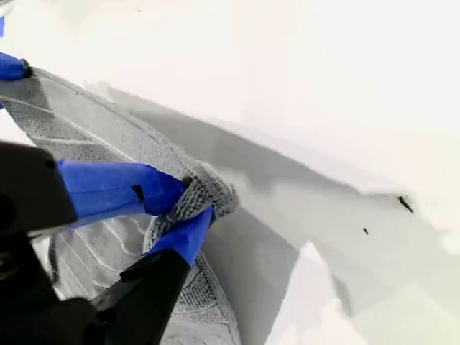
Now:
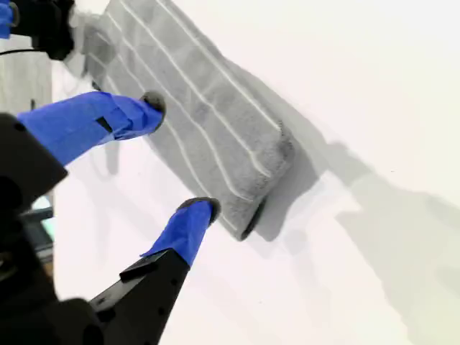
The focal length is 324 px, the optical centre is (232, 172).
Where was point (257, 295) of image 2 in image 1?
out of view
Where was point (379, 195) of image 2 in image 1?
out of view
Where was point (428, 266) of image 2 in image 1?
out of view
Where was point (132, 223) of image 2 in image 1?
out of view
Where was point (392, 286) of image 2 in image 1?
out of view
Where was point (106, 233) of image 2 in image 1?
out of view
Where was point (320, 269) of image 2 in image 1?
out of view
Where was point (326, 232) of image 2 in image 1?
out of view
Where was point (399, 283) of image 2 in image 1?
out of view
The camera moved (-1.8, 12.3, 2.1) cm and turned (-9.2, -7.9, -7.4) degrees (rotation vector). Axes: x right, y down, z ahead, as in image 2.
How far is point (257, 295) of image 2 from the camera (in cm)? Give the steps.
In image 1: out of view, so can't triangulate
Depth: about 27.4 cm
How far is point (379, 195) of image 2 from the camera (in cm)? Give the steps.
In image 1: out of view, so can't triangulate
Depth: about 18.9 cm
